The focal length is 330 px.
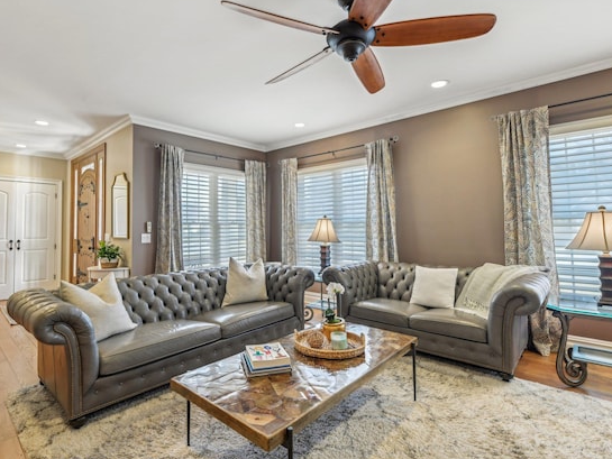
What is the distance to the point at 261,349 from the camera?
2.07 meters

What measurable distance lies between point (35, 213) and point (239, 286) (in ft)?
17.0

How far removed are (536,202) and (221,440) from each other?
3.56m

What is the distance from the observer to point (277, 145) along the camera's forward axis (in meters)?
5.85

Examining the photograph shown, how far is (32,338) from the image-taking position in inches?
145

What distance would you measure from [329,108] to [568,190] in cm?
272

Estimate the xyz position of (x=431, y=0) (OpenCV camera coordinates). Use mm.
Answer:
(843, -1549, 2255)

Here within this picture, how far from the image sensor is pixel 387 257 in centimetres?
440

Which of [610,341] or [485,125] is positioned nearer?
[610,341]

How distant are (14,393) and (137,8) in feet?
10.0

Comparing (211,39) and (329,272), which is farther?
(329,272)

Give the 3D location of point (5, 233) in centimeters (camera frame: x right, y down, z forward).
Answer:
(-549, 8, 563)

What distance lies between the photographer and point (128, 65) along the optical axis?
9.57ft

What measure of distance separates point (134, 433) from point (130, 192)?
10.3 feet

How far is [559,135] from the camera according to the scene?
351 cm

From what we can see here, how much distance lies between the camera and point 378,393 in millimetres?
2549

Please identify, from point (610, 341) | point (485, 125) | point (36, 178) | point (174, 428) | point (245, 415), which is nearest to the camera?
point (245, 415)

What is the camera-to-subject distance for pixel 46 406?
2.27m

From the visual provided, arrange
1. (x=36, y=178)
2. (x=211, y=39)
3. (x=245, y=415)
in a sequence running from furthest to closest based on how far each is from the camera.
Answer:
1. (x=36, y=178)
2. (x=211, y=39)
3. (x=245, y=415)

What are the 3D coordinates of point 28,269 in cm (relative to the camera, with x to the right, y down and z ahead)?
(-530, 77, 592)

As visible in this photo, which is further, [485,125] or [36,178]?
[36,178]

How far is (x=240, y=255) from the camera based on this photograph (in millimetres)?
5657

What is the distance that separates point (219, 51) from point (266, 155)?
3.34m
